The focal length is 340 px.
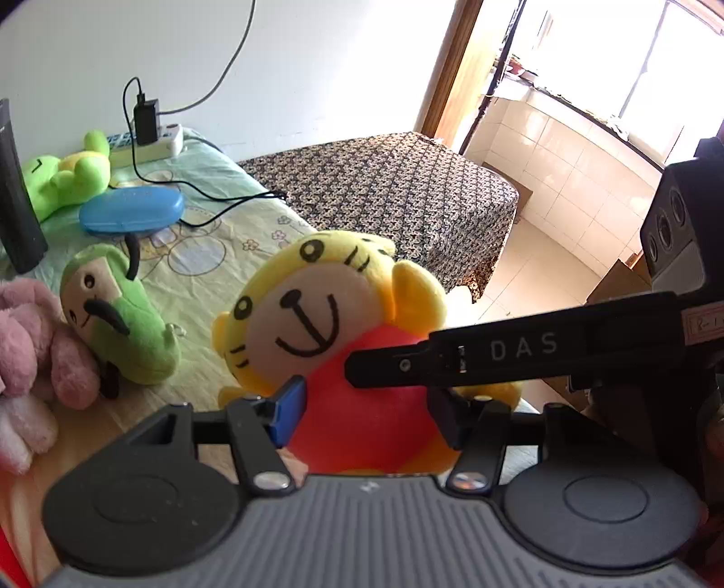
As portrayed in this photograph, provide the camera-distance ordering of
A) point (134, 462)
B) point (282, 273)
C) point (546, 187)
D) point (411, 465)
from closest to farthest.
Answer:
point (134, 462) → point (411, 465) → point (282, 273) → point (546, 187)

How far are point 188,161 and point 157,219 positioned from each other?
18.0 centimetres

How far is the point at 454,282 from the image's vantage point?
1028 millimetres

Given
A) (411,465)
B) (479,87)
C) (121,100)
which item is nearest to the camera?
(411,465)

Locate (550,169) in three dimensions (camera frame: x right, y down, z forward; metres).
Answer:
(1.304, -0.975, 2.114)

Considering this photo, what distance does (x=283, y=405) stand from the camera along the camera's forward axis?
107 millimetres

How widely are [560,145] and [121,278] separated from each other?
2.574 m

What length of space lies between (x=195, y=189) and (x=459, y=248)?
2.239ft

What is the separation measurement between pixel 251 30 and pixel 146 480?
0.776 meters

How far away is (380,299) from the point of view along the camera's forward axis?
0.177m

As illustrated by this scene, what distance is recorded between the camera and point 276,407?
10.2cm

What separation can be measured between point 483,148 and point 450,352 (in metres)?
2.583

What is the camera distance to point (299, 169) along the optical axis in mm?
757

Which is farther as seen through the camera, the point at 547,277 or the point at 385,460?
the point at 547,277

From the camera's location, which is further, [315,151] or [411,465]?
[315,151]

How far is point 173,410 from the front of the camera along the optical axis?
0.082m

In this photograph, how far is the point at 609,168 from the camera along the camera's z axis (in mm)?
1759

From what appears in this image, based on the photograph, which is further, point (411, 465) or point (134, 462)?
point (411, 465)

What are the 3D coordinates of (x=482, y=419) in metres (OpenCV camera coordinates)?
(0.031, 0.034, 0.089)

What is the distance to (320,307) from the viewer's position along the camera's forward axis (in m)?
0.177

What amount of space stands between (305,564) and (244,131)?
83.4 centimetres

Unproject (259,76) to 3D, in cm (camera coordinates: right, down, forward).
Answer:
(-25.5, -50.5, 60.3)

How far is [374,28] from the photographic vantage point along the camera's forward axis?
0.712m
